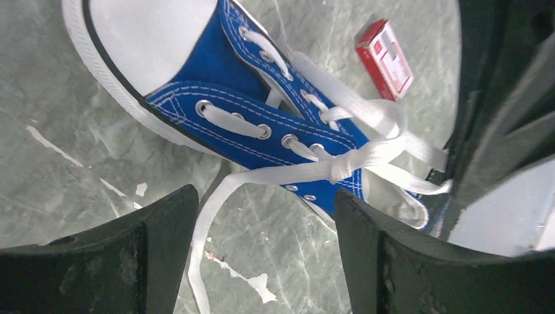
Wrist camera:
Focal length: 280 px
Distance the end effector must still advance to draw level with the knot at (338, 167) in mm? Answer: 10 millimeters.
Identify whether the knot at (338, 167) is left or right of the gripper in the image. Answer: Right.
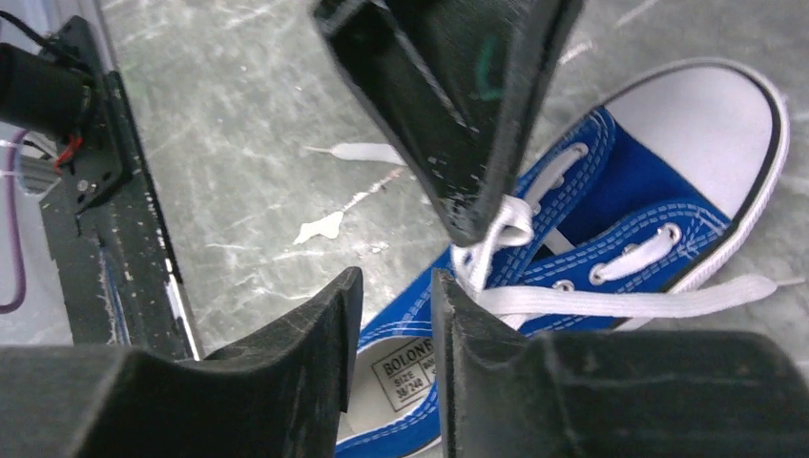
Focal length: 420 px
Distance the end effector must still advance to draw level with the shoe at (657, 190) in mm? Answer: 36 millimeters.
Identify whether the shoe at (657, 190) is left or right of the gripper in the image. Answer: Right.
